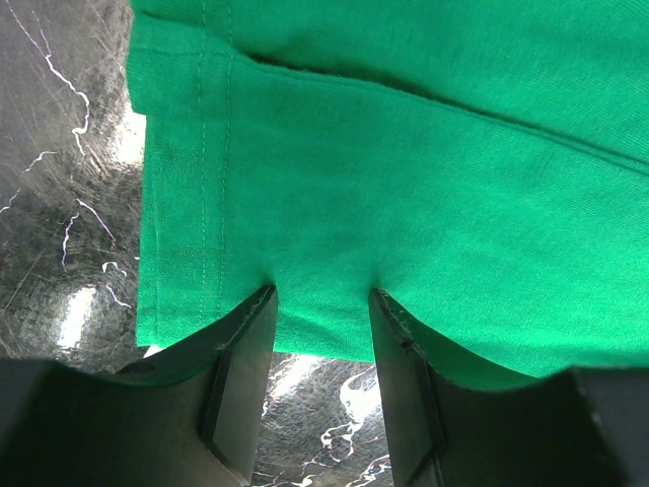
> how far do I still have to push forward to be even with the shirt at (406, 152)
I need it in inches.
0.6 in
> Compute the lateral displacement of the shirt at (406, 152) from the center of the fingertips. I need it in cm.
Right: 2.6 cm
